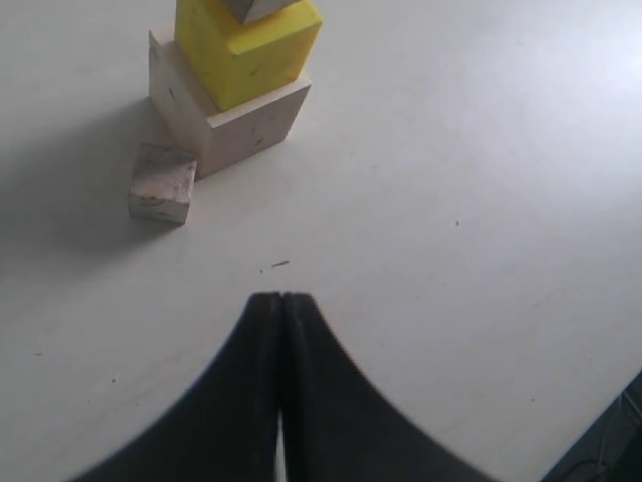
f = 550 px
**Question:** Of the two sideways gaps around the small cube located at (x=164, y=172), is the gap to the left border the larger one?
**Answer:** no

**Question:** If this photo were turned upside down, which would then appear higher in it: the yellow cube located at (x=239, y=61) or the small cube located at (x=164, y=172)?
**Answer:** the small cube

